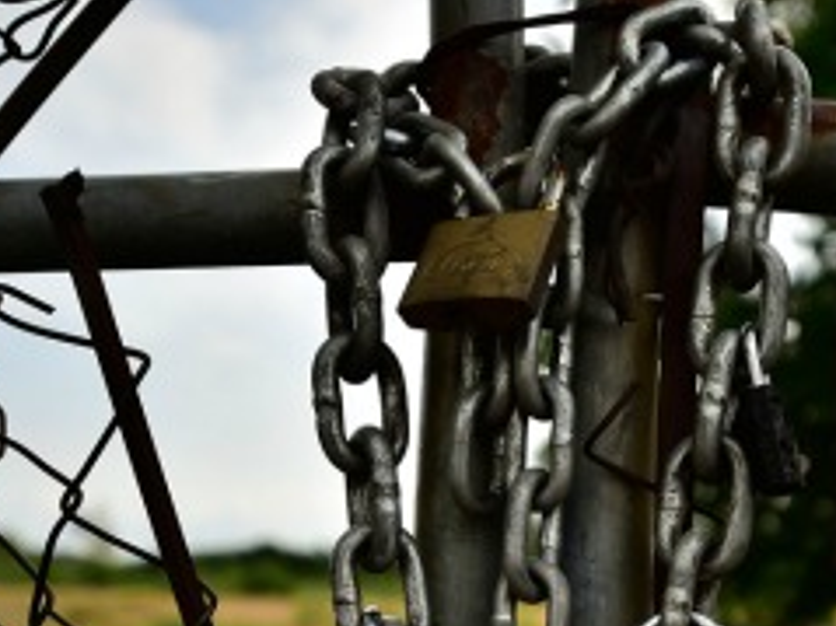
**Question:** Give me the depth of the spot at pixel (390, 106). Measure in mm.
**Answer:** About 946 millimeters.

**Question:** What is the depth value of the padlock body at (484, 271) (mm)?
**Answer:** About 878 millimeters.

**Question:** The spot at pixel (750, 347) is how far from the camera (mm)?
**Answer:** About 889 millimeters.

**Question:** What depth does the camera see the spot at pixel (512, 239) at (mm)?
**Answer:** About 883 millimeters.

